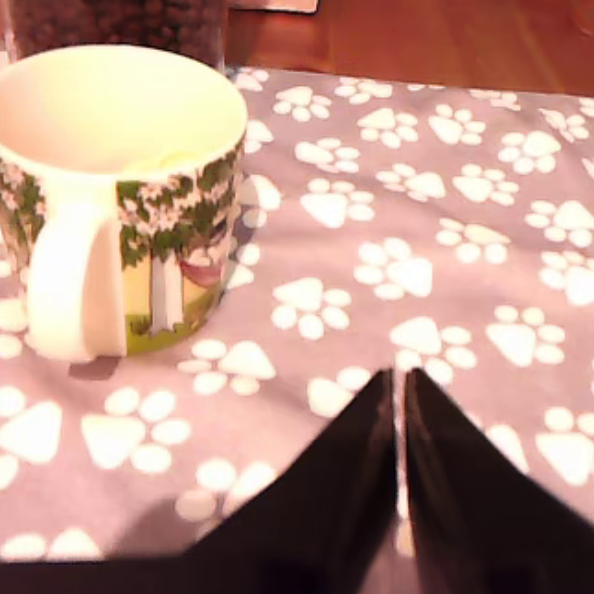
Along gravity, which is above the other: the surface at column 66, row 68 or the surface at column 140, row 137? The surface at column 66, row 68.
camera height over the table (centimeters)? 21.6 centimetres.
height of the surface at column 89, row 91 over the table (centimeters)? 6.2 centimetres.
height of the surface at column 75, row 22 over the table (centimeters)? 5.4 centimetres.
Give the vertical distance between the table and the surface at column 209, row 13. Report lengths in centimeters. 6.0 centimetres.
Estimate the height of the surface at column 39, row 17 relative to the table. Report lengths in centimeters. 5.4 centimetres.
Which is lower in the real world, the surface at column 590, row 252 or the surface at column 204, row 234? The surface at column 590, row 252.
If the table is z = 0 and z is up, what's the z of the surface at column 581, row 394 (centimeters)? 0.0 centimetres.
